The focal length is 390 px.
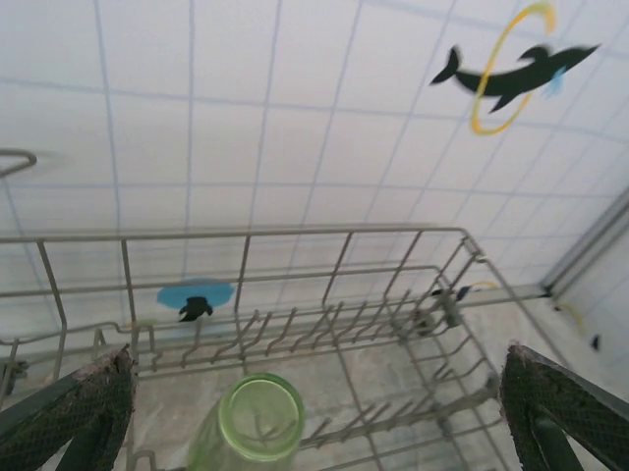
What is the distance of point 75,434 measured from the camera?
0.073 meters

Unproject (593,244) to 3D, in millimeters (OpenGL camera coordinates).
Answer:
(465, -12, -632)

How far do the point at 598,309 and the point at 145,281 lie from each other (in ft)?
2.350

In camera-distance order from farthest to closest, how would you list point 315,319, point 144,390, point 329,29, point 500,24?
point 315,319 → point 144,390 → point 500,24 → point 329,29

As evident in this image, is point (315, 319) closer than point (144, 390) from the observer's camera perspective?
No

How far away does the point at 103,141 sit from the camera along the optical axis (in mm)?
309

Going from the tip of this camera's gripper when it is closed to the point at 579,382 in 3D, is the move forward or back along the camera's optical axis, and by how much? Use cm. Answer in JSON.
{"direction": "back", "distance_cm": 2.3}

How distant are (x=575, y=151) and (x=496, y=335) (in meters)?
0.276

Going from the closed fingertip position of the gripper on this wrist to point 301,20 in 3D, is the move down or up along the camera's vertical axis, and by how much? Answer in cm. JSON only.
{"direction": "up", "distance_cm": 19.8}

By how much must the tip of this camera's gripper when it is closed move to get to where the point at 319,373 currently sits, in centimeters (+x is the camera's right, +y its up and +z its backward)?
(0.6, -12.9, -36.2)

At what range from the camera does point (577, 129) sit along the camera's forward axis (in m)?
0.459

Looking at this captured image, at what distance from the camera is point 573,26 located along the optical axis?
0.361 meters

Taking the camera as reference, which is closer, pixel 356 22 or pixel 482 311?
pixel 356 22

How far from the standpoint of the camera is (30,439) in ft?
0.204

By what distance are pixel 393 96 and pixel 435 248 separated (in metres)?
0.258

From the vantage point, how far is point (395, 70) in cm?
34.1

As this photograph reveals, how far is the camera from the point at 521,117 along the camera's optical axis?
1.383ft

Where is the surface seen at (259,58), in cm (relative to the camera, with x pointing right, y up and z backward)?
(-4.2, 14.0, -30.0)

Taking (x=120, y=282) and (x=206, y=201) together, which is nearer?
(x=206, y=201)

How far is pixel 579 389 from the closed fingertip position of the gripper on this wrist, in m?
0.054

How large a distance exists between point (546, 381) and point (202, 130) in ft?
1.023

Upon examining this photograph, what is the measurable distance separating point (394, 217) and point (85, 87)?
0.343 metres

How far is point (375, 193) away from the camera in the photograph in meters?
0.438

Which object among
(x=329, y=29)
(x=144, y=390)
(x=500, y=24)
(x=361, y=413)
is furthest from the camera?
(x=361, y=413)

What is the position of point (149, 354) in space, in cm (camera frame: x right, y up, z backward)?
(-18.4, -13.2, -43.0)

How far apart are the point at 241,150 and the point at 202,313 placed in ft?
0.775

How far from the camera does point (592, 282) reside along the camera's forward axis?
66.0 cm
